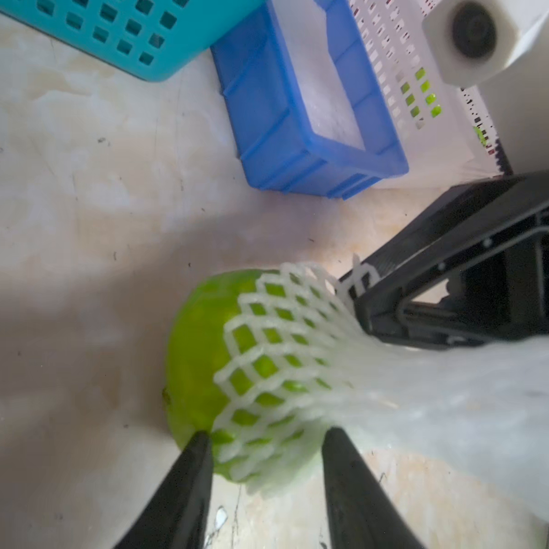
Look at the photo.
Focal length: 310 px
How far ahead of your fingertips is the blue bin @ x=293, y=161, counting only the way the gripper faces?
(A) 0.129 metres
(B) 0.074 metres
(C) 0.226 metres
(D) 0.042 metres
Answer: A
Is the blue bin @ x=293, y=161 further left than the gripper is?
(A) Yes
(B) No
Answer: B
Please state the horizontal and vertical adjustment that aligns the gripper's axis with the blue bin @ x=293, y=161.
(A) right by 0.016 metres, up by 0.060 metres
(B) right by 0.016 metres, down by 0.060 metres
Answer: A
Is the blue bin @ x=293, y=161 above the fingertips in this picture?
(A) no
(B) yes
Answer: B
